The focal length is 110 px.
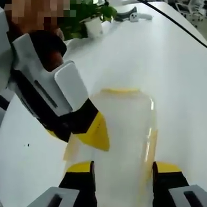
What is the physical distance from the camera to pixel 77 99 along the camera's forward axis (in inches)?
2.91

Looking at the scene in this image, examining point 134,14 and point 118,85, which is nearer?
point 118,85

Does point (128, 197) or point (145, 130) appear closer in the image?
point (128, 197)

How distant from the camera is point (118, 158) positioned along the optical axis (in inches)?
7.15

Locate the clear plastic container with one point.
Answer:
(121, 136)

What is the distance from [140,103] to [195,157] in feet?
0.502

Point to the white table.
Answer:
(188, 78)

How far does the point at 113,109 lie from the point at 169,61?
0.673ft

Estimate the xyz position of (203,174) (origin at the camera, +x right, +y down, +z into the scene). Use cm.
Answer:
(15.9, 11.7, 9.9)

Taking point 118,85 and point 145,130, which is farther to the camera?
point 118,85

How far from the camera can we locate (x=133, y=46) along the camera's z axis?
353 mm

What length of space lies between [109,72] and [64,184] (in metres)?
0.294

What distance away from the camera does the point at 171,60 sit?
9.99 inches

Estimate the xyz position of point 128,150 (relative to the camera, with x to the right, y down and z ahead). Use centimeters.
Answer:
(4.2, 8.3, 18.2)

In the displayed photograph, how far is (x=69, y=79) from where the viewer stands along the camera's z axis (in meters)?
0.068

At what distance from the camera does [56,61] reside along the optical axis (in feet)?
0.230

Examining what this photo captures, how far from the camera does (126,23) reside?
1.764 feet

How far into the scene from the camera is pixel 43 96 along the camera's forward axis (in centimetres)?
7.1

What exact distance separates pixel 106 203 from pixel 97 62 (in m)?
0.392

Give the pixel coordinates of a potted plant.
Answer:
[88,12]

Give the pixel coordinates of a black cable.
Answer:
(179, 25)
